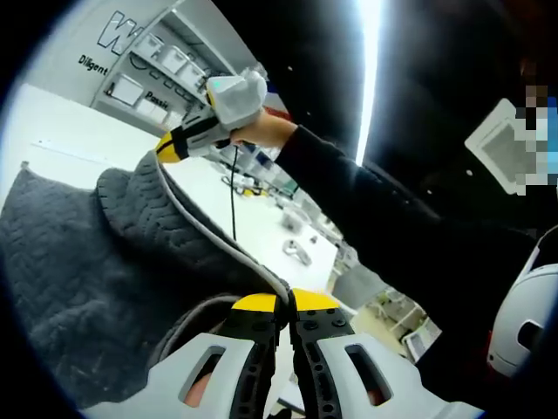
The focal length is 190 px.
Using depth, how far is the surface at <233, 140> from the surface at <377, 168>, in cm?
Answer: 504.2
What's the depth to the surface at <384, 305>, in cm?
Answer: 347.9
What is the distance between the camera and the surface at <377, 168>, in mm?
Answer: 4433
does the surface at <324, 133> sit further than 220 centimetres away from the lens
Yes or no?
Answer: yes
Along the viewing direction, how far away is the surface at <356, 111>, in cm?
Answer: 295.4
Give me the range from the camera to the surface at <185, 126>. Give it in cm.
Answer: 24.1
